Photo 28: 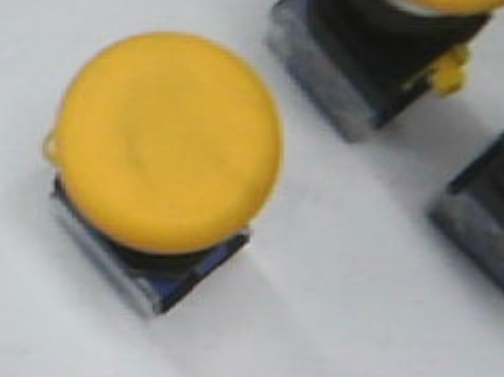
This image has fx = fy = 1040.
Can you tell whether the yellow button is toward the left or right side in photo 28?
left

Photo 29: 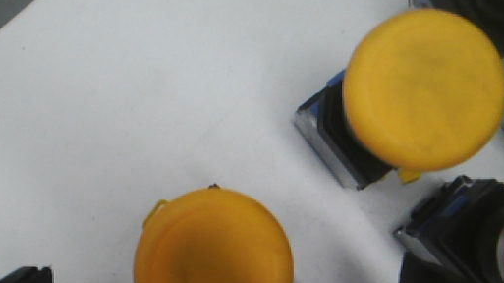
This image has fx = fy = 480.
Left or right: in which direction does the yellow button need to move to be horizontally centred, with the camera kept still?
left

